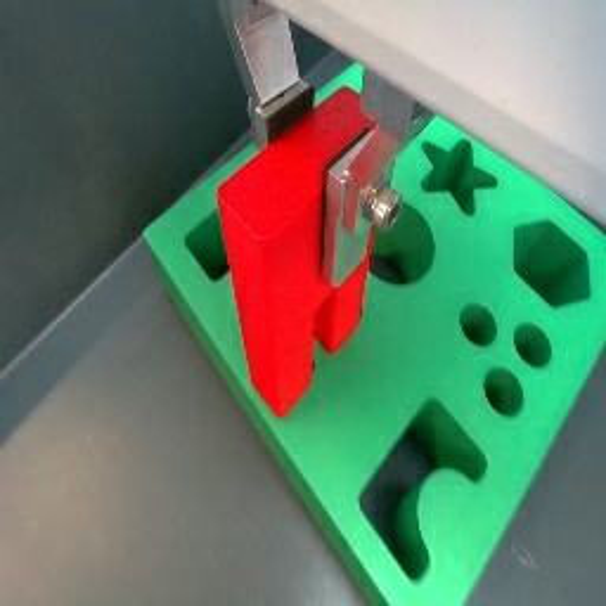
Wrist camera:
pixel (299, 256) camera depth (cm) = 13.0
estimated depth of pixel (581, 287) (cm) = 23.8
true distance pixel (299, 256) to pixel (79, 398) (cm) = 19.1
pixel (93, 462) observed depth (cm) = 22.6
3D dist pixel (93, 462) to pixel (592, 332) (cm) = 30.7
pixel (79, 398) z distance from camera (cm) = 24.0
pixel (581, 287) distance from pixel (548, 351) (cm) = 5.4
